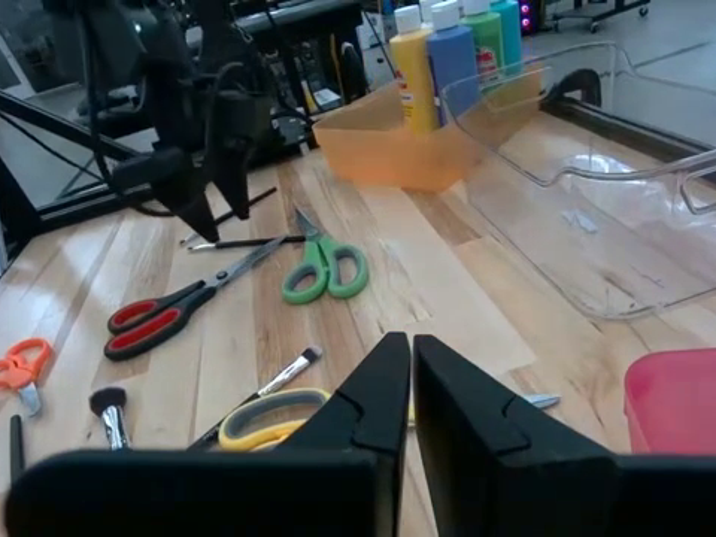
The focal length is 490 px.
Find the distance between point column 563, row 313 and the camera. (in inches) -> 12.6 inches.
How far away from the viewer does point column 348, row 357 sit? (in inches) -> 13.2 inches.
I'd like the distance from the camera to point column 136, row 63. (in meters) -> 0.355 meters.
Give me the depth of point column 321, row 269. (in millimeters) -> 426 millimeters.
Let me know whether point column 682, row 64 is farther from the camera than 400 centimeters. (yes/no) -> No.
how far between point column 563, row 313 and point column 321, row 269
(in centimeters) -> 20.1 centimeters.
